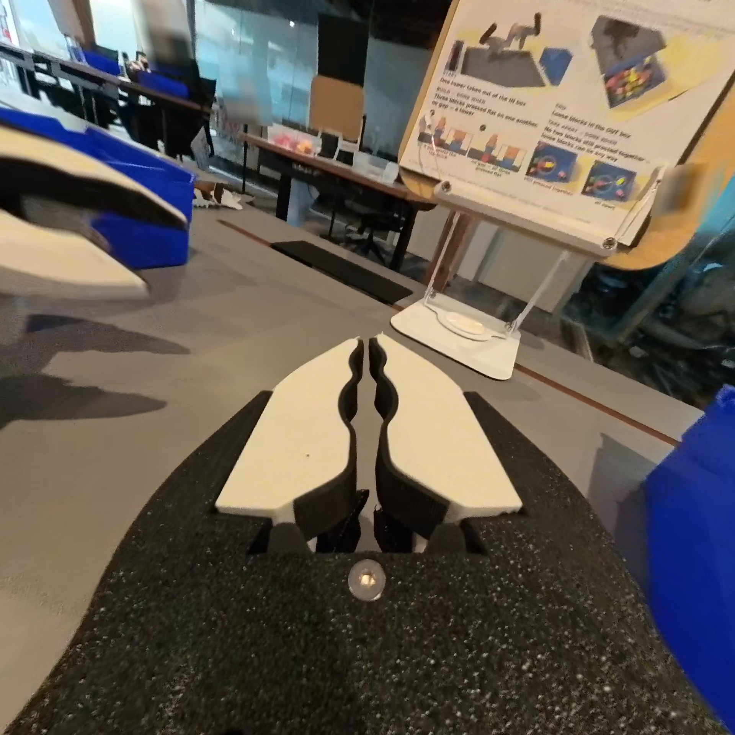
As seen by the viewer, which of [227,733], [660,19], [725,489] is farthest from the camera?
[660,19]

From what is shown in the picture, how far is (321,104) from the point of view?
1.715 metres

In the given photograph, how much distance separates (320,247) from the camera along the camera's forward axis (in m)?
0.617

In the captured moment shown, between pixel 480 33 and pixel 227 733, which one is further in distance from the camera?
pixel 480 33

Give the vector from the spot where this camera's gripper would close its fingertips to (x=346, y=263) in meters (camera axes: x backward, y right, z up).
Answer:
(-0.438, -0.039, 0.185)

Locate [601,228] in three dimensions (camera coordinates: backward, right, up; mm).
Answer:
(-345, 262, 156)

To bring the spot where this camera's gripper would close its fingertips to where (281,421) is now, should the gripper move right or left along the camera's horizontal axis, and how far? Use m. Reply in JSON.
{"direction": "left", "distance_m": 0.023}

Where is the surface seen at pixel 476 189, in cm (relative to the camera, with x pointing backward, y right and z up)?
(-36.8, 13.0, 21.3)

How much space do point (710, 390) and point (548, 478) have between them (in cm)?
384.7

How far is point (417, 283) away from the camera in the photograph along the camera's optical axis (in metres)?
0.601

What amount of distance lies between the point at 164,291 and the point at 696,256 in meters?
4.308

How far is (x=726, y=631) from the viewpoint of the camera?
0.424ft

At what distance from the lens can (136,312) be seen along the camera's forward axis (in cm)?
27.8

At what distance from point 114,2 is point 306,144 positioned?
537.9 centimetres

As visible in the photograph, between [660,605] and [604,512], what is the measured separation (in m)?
0.068

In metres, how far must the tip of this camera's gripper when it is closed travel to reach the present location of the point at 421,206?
2.000

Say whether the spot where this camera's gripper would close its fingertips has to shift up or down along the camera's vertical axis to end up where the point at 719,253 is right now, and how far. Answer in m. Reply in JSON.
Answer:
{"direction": "up", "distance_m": 1.024}

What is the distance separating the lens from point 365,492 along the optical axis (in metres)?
0.195

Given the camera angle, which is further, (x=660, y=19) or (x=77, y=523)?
(x=660, y=19)

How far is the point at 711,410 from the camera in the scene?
24.3 centimetres

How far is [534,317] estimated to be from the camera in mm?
3145

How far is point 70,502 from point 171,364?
0.115 m

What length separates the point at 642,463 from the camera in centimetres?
30.8

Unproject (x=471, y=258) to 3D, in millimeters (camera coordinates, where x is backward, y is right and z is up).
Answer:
(-3557, 1203, 1252)

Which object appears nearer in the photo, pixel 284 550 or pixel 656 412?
pixel 284 550

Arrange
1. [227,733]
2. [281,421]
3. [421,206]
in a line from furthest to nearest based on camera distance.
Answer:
[421,206] → [281,421] → [227,733]

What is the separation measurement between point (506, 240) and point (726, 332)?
77.07 inches
